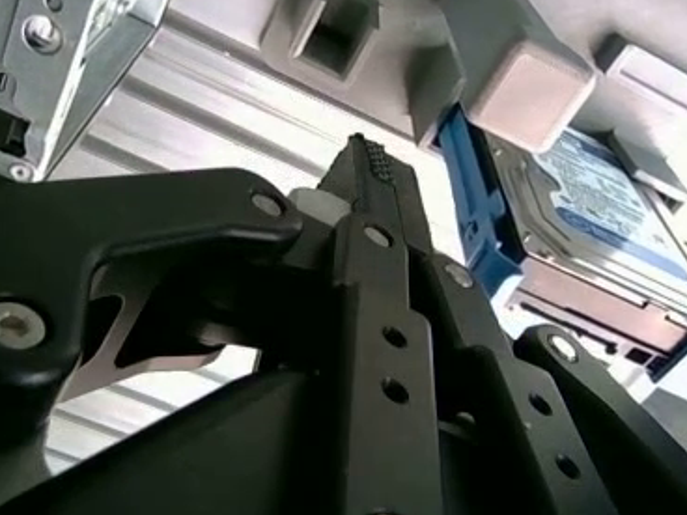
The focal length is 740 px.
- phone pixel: can't see any phone
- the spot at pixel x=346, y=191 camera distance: 142 millimeters
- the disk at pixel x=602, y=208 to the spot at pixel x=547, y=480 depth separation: 201 millimeters
